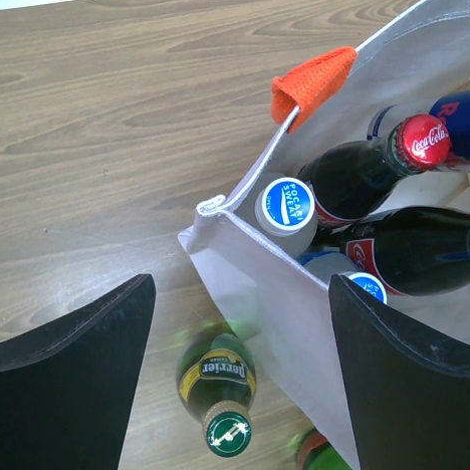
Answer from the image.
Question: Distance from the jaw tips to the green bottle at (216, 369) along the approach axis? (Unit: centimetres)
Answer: 2.4

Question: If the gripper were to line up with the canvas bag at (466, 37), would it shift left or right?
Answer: right

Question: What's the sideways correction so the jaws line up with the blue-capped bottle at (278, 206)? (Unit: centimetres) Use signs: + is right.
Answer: 1.8

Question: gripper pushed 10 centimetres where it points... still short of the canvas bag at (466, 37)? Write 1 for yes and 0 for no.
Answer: 1

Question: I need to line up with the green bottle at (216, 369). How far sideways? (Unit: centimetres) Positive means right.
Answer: -2.3

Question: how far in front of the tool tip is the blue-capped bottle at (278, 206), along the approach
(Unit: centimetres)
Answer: 6.5

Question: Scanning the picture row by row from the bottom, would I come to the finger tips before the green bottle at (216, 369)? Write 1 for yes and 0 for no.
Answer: 0

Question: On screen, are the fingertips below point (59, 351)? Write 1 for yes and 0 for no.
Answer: 0

